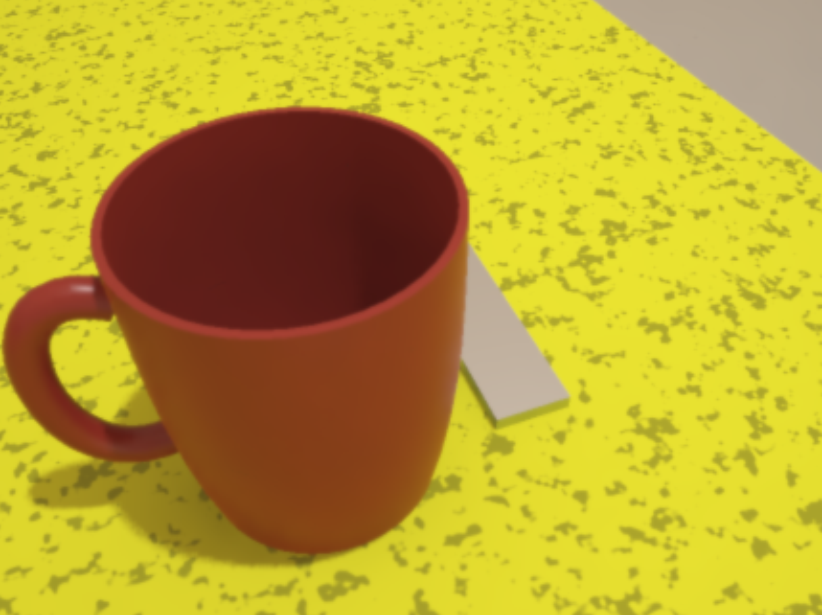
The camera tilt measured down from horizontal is 44°.
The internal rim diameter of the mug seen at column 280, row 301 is 7.6 cm.
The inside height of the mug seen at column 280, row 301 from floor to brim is 8.7 cm.
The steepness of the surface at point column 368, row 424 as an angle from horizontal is 88°.
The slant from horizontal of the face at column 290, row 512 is 83°.
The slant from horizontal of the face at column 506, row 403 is 0°.
